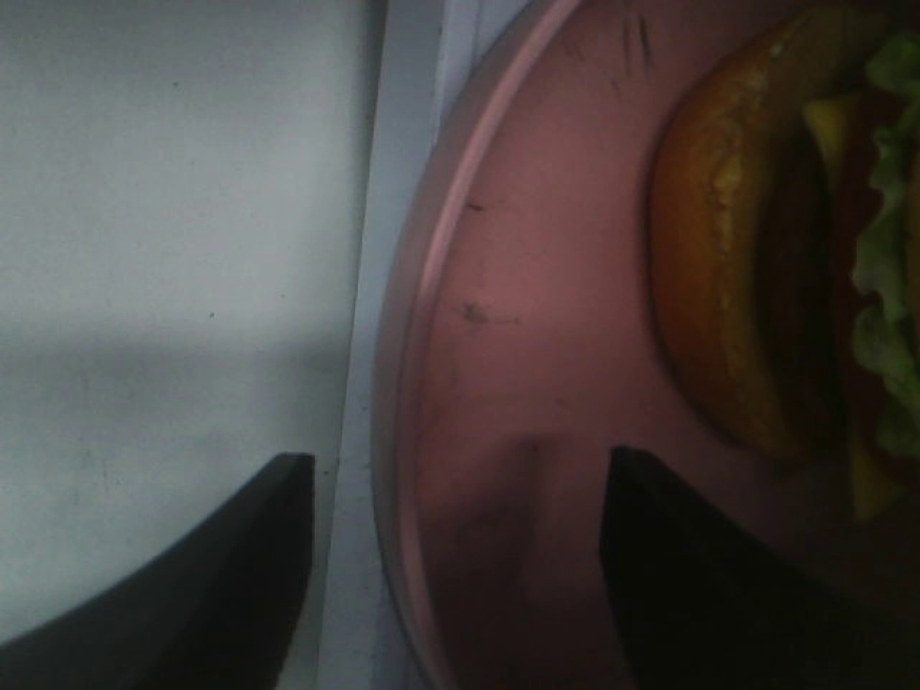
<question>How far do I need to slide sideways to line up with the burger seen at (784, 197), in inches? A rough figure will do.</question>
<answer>right by 3 in</answer>
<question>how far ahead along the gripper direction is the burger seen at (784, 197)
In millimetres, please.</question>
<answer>53 mm</answer>
